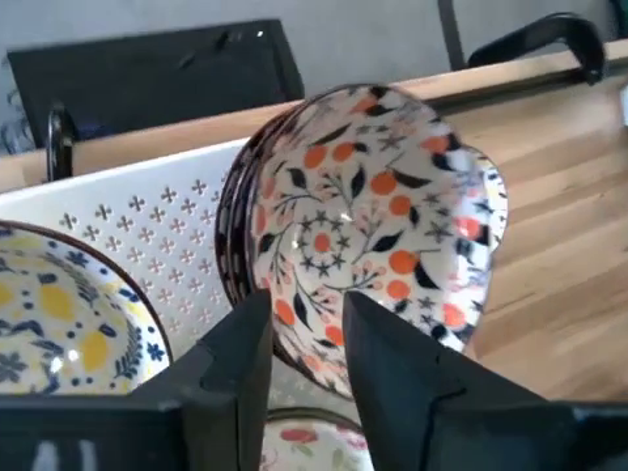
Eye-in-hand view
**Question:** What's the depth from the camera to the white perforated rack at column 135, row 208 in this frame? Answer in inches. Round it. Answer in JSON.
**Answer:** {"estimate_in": 8}

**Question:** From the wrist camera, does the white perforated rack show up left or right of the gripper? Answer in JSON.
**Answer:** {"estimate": "left"}

